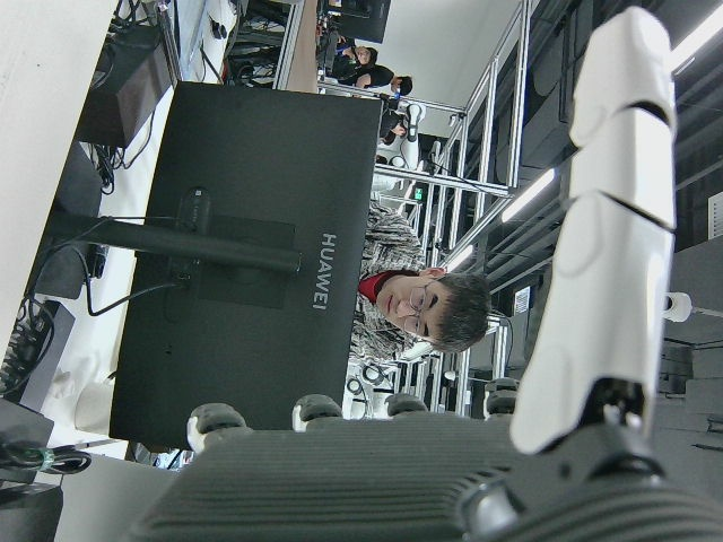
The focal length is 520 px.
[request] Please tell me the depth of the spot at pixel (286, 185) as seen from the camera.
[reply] 753 mm
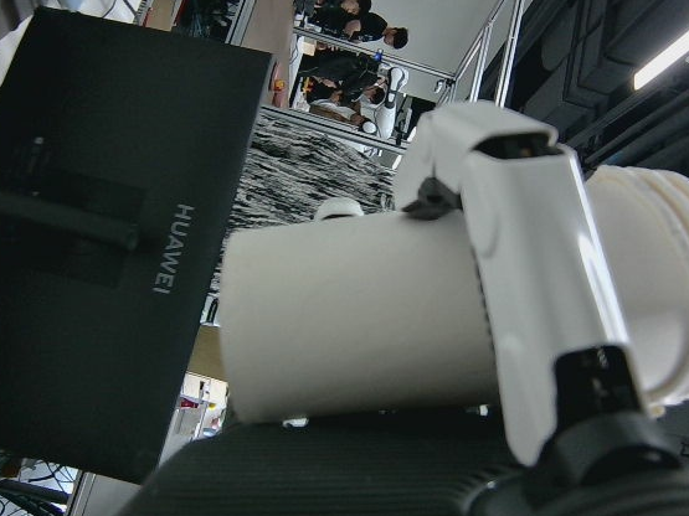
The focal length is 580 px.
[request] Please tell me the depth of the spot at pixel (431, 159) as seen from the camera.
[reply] 120 mm
